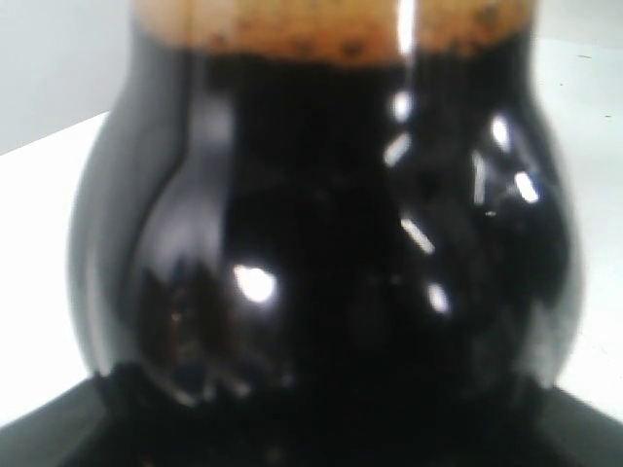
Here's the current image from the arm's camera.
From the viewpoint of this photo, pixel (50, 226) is 322 mm away.
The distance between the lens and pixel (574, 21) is 655 mm.
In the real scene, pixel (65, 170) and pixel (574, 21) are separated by 655 mm, point to point.
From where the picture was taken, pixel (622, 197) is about 335 mm away.
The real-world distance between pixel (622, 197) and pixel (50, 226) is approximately 390 mm.
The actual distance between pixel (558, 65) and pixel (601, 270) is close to 348 mm.
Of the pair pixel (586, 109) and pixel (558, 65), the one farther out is pixel (558, 65).
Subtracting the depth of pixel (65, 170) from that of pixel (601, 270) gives -96 mm.
